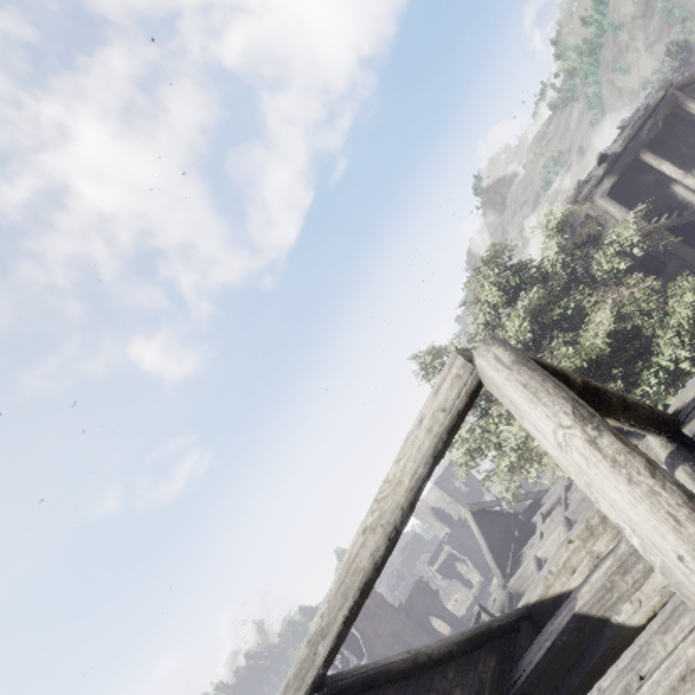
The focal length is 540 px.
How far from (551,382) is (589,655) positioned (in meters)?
5.20

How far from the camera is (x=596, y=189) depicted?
20834 millimetres

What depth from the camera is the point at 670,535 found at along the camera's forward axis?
104 inches

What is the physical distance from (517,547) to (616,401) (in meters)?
24.6

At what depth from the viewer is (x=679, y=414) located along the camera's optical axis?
8.51 meters

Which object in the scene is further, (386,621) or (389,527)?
(386,621)

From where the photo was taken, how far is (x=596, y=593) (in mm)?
6991

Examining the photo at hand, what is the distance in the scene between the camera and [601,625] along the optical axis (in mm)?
6984

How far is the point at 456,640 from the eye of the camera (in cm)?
824

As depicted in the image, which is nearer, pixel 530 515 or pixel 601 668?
pixel 601 668

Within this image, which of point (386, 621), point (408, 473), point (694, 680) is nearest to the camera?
point (694, 680)

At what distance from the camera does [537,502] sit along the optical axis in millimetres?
31612

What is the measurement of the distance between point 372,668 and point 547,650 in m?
2.49

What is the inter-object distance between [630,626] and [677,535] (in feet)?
17.9

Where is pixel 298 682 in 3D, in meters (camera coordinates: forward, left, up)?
(6.52, 0.53, -4.03)

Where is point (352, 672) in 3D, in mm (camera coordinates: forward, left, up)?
(6983, -124, -4234)

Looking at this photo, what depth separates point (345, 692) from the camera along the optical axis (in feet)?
22.1

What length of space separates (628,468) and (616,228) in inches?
638

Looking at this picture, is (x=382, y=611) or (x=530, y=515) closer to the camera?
(x=530, y=515)

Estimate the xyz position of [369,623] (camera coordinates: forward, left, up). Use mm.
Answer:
(43687, -2148, -22563)

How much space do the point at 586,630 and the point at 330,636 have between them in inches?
143

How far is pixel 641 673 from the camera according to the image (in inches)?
195

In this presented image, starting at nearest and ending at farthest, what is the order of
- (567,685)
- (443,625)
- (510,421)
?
(567,685) → (510,421) → (443,625)
